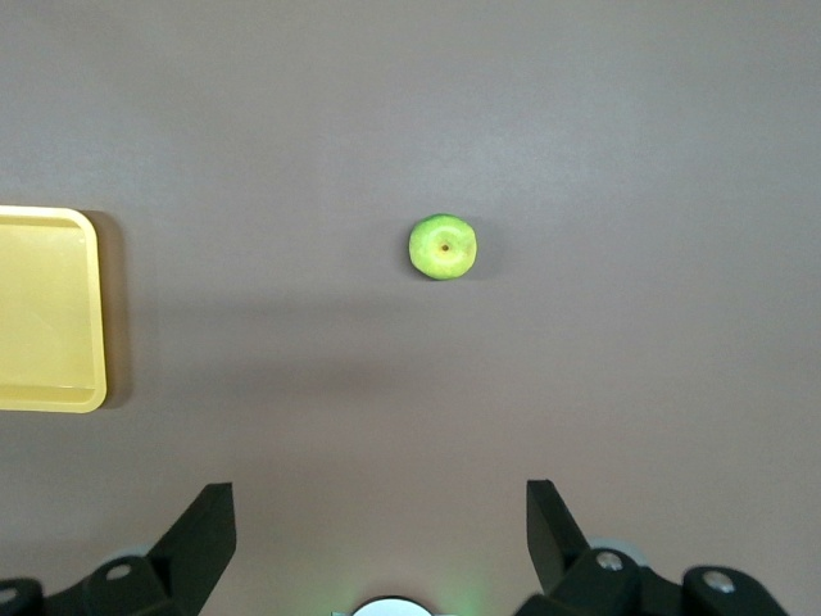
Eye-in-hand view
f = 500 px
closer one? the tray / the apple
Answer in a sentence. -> The apple is in front.
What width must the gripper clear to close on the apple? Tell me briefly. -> About 7.6 centimeters, judging by the image.
